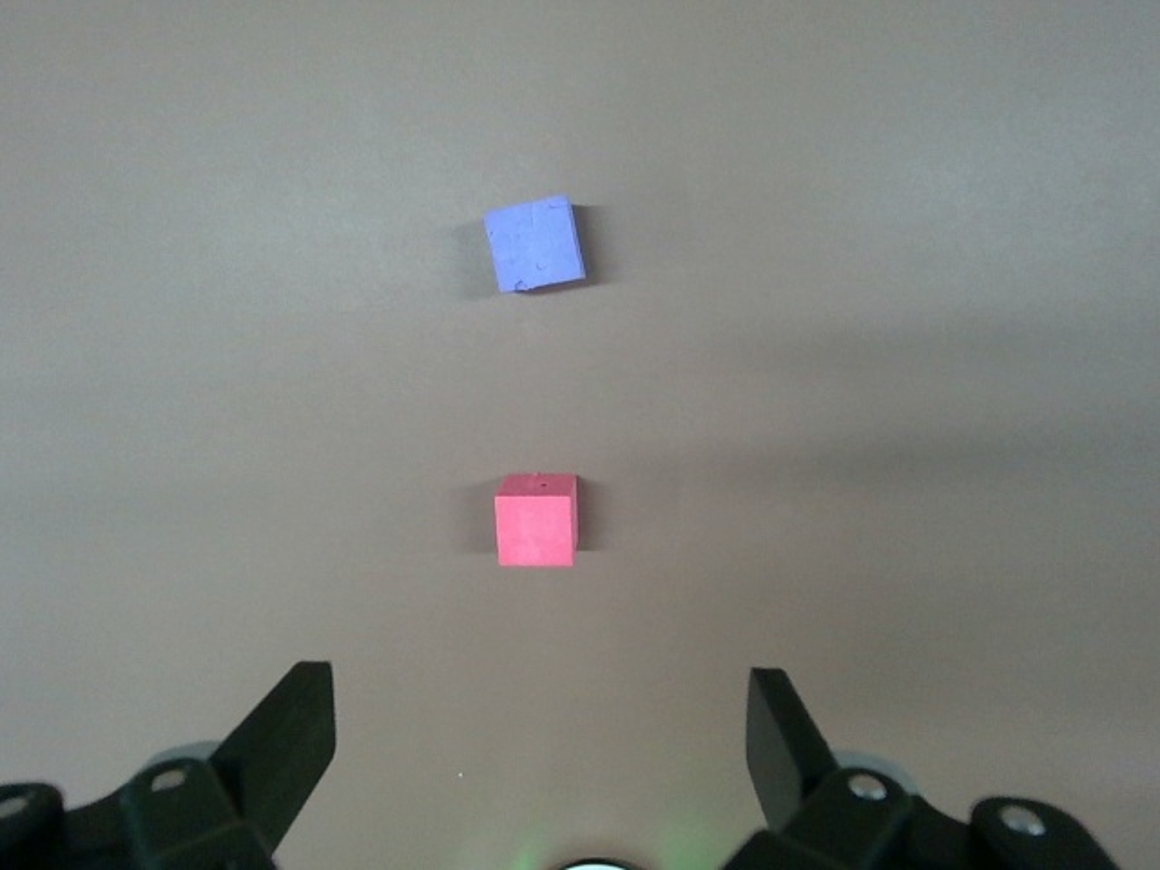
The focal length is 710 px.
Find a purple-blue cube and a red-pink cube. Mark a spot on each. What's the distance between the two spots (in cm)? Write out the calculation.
Purple-blue cube: pixel (533, 236), depth ≈ 50.5 cm
Red-pink cube: pixel (537, 526), depth ≈ 55.6 cm
Difference in the image plane ≈ 21.5 cm
Depth difference = 55.6 - 50.5 = 5.1 cm
Distance = √(difference in the image plane² + depth difference²) = √(21.5² + 5.1²) = 22.1 cm
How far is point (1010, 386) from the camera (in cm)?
56.6
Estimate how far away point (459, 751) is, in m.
0.67
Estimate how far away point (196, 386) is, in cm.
60.5
